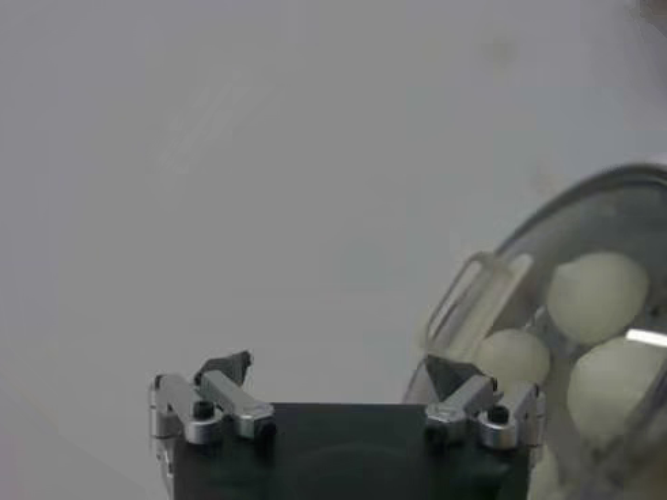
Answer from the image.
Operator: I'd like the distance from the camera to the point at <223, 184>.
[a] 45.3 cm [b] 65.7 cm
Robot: [b]
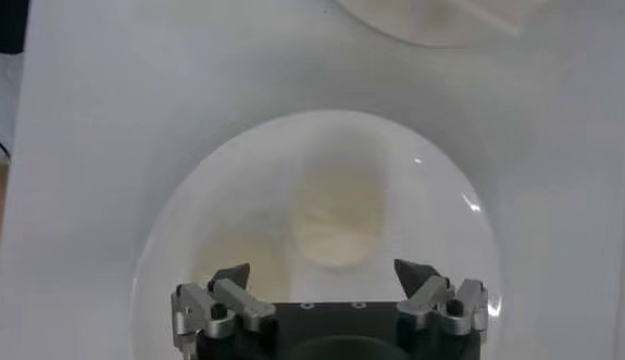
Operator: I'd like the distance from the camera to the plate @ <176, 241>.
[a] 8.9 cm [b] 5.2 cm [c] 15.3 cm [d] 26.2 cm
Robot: [d]
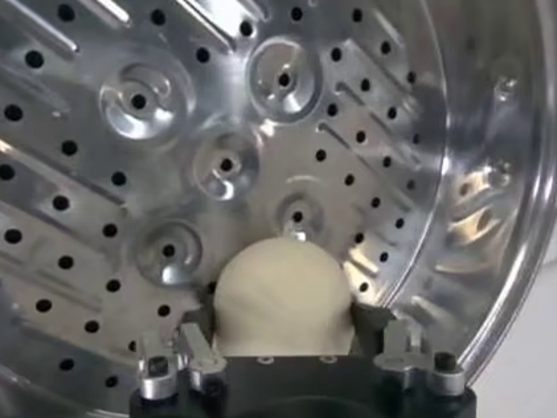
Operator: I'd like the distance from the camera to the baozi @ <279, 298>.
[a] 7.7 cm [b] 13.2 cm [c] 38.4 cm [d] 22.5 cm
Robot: [d]
